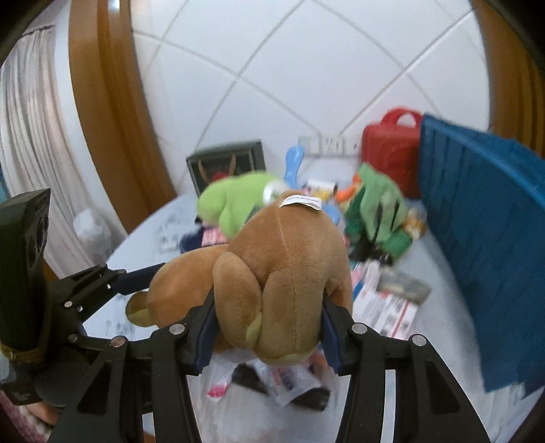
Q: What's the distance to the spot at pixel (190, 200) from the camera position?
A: Relative to the camera, the spot at pixel (190, 200) sits at a depth of 81.8 cm.
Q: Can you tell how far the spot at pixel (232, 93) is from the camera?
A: The spot at pixel (232, 93) is at a depth of 63.7 cm.
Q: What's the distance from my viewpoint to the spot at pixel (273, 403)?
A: The picture puts the spot at pixel (273, 403) at a depth of 23.4 cm.
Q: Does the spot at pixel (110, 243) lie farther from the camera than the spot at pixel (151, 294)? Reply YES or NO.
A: YES
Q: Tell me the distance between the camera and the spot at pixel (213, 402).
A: Measured from the camera, the spot at pixel (213, 402) is 24.0 cm away.
